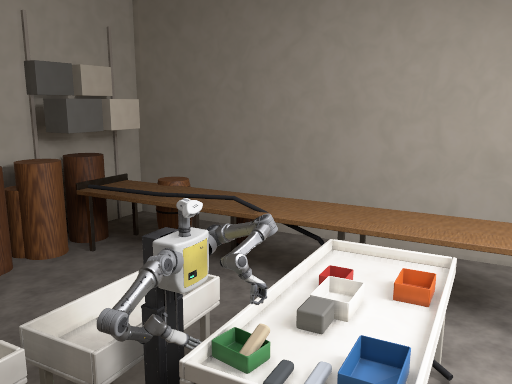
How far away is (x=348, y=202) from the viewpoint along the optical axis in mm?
6469

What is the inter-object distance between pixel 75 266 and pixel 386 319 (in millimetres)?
4227

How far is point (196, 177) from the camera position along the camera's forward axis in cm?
767.3

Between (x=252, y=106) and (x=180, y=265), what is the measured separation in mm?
5000

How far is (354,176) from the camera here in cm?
636.1

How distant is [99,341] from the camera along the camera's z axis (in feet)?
9.57

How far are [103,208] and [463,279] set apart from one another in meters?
4.92

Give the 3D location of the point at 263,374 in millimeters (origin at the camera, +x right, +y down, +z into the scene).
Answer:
(35, 844, 2069)

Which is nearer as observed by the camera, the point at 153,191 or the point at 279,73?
the point at 153,191

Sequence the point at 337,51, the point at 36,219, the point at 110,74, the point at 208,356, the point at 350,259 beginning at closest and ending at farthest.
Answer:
the point at 208,356 → the point at 350,259 → the point at 36,219 → the point at 337,51 → the point at 110,74

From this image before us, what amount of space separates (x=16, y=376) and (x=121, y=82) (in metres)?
6.13

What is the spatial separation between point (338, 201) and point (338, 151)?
731 millimetres

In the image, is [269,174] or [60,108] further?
[269,174]

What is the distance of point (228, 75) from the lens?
7037mm

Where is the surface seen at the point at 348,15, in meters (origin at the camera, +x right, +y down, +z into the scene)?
(1.244, -2.374, 6.016)

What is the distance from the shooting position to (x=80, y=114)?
236.27 inches

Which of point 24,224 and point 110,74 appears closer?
point 24,224

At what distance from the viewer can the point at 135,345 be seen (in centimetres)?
269.5

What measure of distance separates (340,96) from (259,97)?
127.9 centimetres

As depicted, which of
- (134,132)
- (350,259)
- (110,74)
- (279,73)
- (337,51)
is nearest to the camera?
(350,259)

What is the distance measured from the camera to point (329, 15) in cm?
613.5

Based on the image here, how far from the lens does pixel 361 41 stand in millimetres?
5995

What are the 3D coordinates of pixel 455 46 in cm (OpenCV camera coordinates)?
(244.5, -178.3, 548.0)
